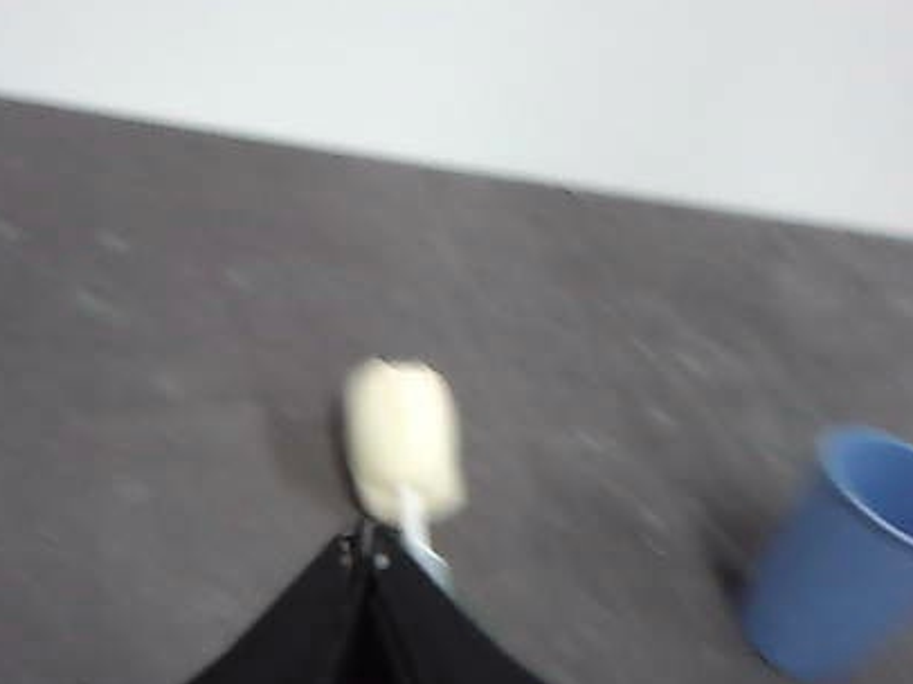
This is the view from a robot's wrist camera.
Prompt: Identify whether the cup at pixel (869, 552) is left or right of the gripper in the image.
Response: right

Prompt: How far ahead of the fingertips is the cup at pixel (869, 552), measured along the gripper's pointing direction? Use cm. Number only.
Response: 26.2

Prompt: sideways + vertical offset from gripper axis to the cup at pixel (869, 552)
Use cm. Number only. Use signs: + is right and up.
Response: 21.3, -15.8

